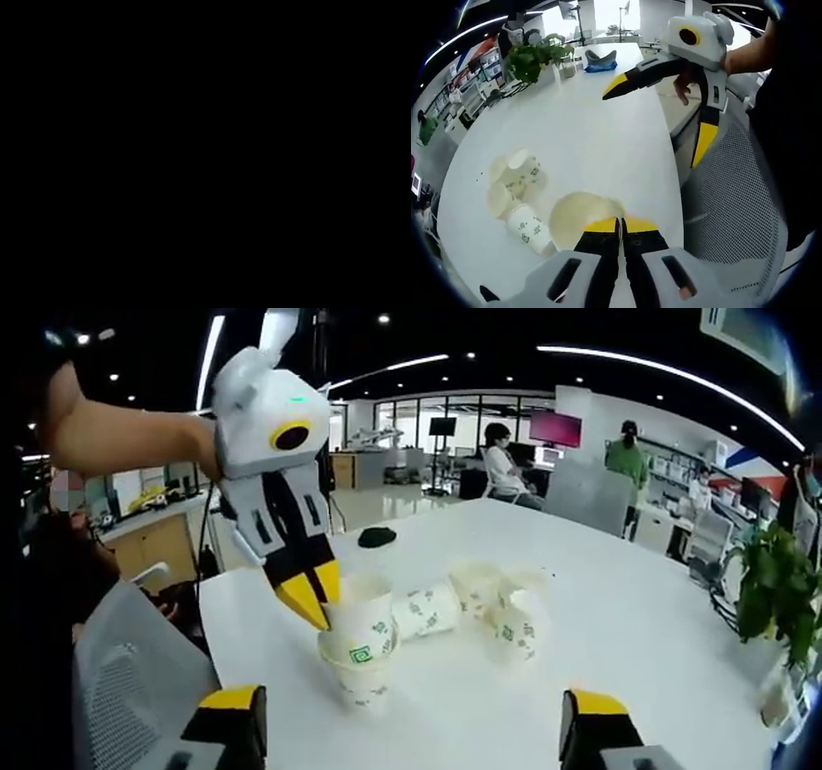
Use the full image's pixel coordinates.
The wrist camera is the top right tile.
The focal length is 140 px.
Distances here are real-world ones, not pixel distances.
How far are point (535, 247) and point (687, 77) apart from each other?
356 mm

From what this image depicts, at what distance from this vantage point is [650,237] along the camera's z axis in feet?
0.232

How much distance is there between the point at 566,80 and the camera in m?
0.585

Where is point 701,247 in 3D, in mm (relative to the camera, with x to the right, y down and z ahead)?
(157, 177, 176)

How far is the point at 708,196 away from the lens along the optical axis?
0.703 feet

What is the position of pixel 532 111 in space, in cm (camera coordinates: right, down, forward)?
(-34.8, -17.0, 44.8)

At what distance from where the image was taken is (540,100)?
493 mm

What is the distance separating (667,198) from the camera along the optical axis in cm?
24.1

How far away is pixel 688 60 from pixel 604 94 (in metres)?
0.134

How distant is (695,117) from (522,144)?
0.479 meters

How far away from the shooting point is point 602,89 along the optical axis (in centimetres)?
49.5

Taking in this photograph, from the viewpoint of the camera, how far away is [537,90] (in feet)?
1.852

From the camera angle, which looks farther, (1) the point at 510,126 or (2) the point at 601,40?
(2) the point at 601,40

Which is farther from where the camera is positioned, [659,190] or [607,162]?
[607,162]

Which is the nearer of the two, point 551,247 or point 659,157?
point 551,247

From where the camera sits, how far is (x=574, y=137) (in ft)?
1.126

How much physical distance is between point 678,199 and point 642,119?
0.239 metres

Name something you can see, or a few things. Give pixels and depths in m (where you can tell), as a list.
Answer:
- held cup (581, 218)
- potted plant (533, 59): 0.407 m
